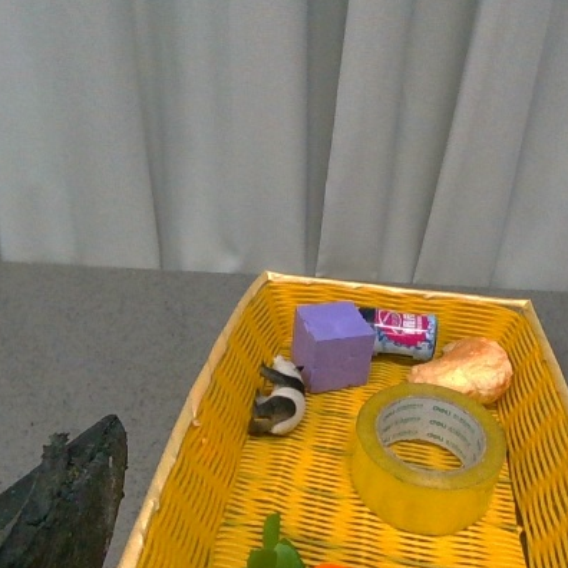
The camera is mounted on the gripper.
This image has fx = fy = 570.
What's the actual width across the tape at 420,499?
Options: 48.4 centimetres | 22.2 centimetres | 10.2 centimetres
10.2 centimetres

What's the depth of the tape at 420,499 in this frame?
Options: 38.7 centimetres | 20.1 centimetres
38.7 centimetres

